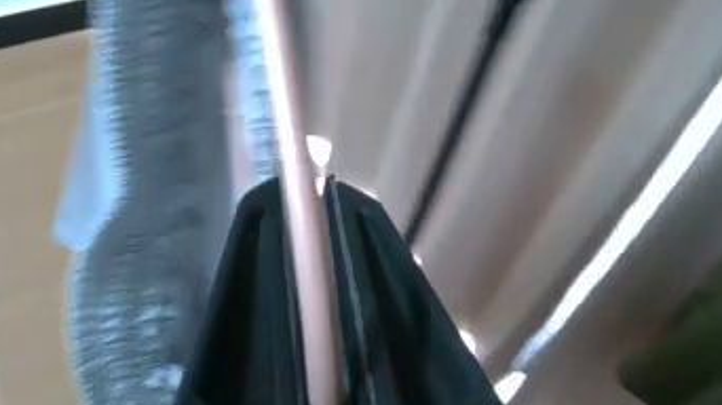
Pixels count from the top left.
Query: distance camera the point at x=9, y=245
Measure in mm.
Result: It's 1303 mm away.
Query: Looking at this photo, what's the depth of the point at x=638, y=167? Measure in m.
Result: 0.828 m from the camera.
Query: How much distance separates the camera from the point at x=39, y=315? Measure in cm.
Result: About 121.9 cm.
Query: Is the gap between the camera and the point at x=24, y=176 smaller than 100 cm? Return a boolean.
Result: False
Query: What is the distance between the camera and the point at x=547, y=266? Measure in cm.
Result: Its depth is about 102.1 cm.
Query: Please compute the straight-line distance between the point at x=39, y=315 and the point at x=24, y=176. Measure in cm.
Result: It's about 35.6 cm.
